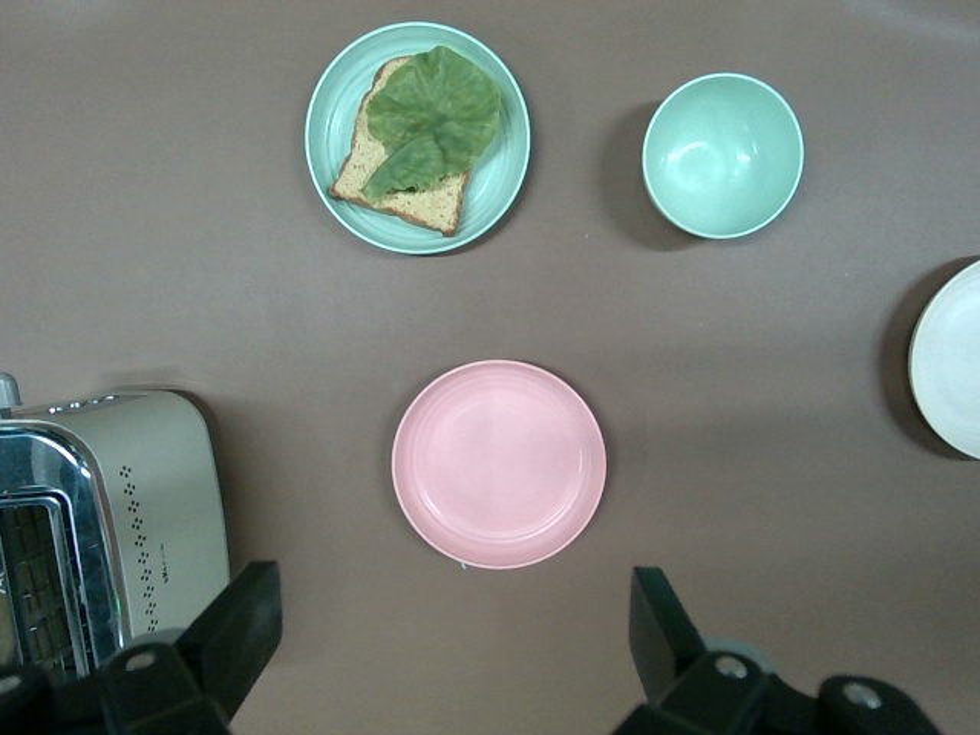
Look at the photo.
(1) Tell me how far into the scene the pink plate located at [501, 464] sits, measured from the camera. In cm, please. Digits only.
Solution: 56.9
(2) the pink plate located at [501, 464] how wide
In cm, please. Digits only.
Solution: 19.9
